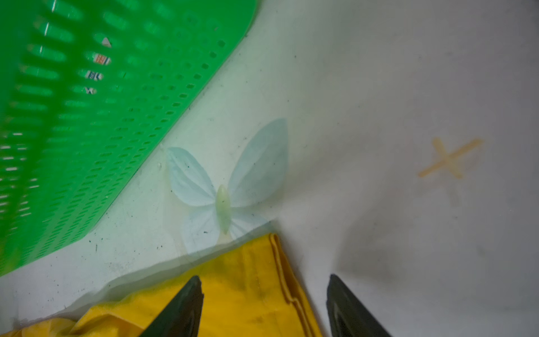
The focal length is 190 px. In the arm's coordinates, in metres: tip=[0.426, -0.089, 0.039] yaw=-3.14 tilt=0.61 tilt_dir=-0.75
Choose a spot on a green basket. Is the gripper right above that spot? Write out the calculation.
Green basket: at (107, 67)
Spot straight below the gripper: (275, 269)
Error right in the image: about -0.044 m
Error up in the image: about 0.090 m
Image right, in the arm's axes = (cos(yaw), sin(yaw)) = (cos(-3.14), sin(-3.14)) = (-1.000, -0.002)
Image up, in the arm's axes = (-sin(yaw), cos(yaw)) = (0.002, -1.000)
Move = error right * image right + error up * image up = -0.044 * (-1.000, -0.002) + 0.090 * (0.002, -1.000) = (0.044, -0.090) m
Target = tip + move = (0.426, -0.089) + (0.044, -0.090) = (0.470, -0.179) m
Length of the move = sqrt(0.044^2 + (-0.090)^2) = 0.100 m
Lined up (within 0.02 m)? 0.100 >= 0.02, so no
